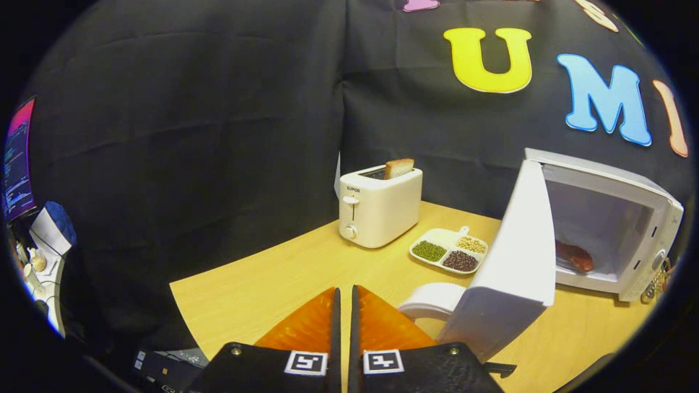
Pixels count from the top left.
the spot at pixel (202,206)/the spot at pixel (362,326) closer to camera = the spot at pixel (362,326)
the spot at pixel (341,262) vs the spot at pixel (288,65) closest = the spot at pixel (341,262)
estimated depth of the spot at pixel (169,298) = 56.5 centimeters
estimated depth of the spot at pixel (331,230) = 60.2 centimeters
